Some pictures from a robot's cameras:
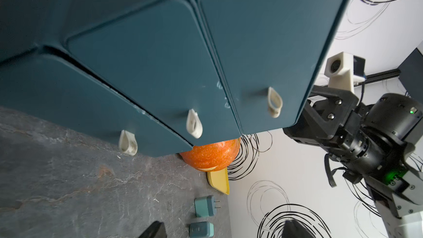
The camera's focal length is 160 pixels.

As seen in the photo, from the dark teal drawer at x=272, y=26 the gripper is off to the left.
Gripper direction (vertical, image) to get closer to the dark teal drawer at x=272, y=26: up.
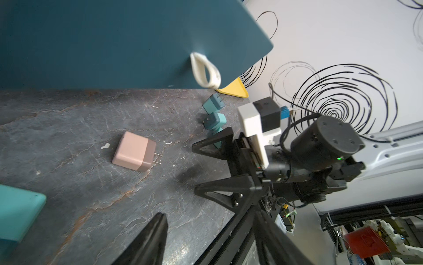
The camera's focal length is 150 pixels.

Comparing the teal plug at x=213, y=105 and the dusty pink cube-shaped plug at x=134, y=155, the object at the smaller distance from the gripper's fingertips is the dusty pink cube-shaped plug.
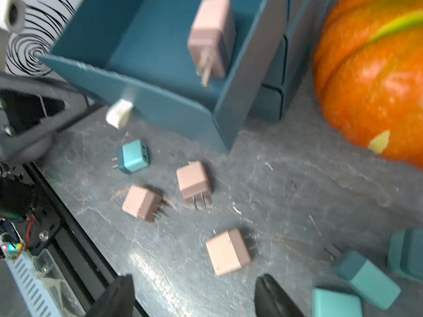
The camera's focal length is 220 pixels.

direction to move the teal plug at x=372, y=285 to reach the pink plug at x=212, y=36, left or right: left
